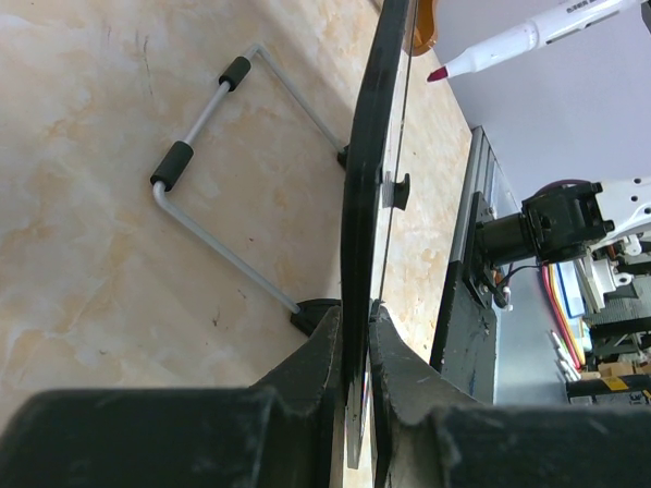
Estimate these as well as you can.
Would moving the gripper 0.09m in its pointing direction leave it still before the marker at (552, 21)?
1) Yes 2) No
2)
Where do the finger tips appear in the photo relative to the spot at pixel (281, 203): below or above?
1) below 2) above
1)
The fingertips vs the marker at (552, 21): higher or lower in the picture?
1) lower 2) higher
1)
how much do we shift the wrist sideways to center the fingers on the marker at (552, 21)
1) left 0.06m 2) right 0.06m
2)
